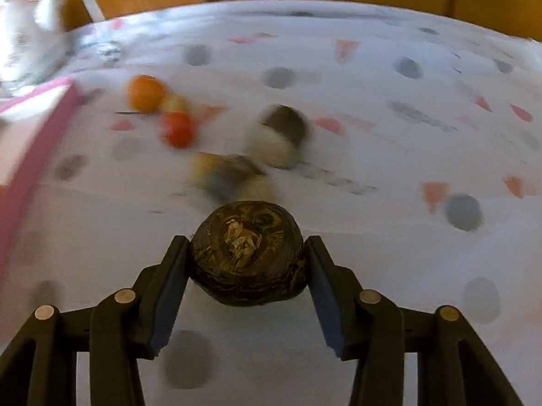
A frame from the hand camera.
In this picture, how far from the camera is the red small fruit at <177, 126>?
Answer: 8 in
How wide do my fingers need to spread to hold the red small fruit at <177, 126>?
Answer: 1 in
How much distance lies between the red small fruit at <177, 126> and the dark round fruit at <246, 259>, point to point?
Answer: 5 in
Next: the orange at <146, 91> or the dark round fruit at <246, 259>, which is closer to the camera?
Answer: The dark round fruit
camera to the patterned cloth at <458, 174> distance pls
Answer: 6 in
